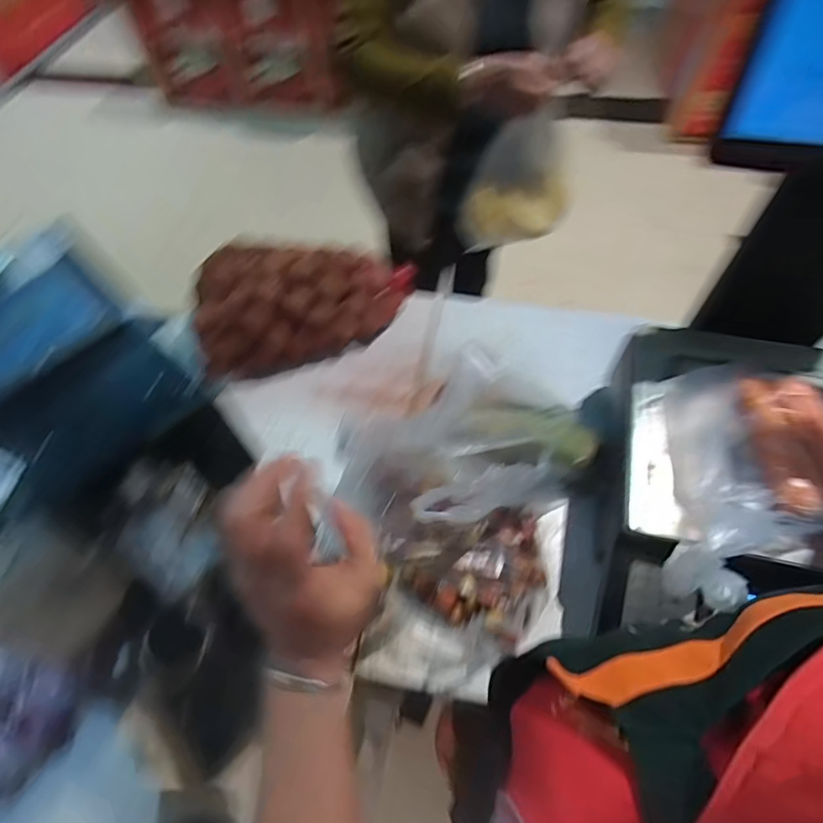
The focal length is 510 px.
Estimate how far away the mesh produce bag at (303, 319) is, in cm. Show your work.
Edge pixels: (195, 283), (409, 292)
Real size ≈ 34.7 cm
Size in pixels = √((409 - 195)² + (292 - 283)²) = 214 px
Distance = focal length × real size / size in pixels = 510 × 34.7 / 214 = 82.7 cm
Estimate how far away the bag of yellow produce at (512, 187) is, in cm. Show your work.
Edge pixels: (515, 118), (515, 242)
Real size ≈ 22.3 cm
Size in pixels = 242 - 118 = 124 px
Distance = focal length × real size / size in pixels = 510 × 22.3 / 124 = 91.7 cm
